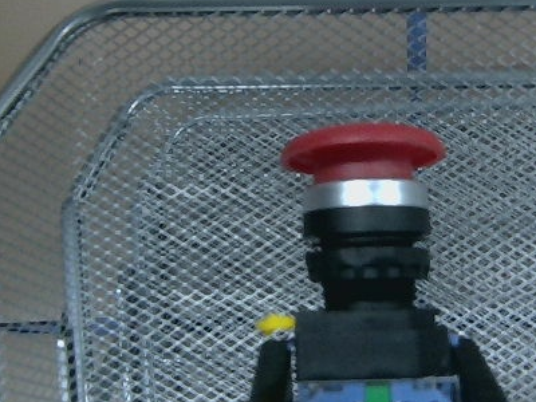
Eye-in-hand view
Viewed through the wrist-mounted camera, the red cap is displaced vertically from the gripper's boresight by 5.7 centimeters up.
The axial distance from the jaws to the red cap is 1.0 centimeters.
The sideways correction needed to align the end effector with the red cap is 0.4 centimeters left.
